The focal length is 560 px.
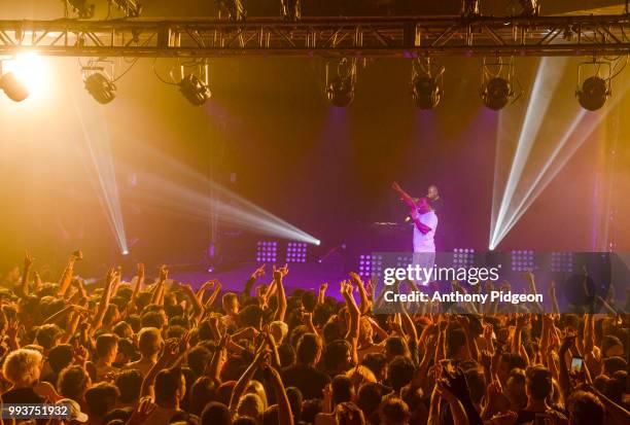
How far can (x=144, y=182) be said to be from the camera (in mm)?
12242

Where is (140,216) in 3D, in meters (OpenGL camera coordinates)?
(-3.81, -0.09, -12.16)

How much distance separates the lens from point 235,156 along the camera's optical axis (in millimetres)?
13234

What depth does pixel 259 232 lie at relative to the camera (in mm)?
12797

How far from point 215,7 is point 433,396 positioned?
283 inches

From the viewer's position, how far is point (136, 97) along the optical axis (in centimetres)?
1141

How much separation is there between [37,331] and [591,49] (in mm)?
6216

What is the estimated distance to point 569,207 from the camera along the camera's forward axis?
37.4ft

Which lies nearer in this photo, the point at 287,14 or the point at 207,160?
the point at 287,14

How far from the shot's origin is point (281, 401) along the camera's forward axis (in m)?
2.60

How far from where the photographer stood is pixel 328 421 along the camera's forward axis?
2551 millimetres

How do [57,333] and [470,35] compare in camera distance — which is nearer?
[57,333]

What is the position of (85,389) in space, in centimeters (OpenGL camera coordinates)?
(-127, -99, -310)

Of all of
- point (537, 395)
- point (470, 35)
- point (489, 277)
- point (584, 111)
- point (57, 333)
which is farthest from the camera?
point (584, 111)

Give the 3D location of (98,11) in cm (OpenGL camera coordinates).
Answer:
(-328, 304, -844)

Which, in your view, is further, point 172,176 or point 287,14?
point 172,176

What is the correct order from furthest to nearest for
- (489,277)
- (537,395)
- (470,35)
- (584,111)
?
1. (584,111)
2. (489,277)
3. (470,35)
4. (537,395)

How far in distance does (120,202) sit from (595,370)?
10.1 m

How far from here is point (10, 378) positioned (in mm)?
3016

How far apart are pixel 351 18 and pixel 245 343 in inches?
175

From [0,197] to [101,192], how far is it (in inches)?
72.1

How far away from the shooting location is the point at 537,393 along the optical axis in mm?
2912

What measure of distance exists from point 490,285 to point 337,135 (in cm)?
745
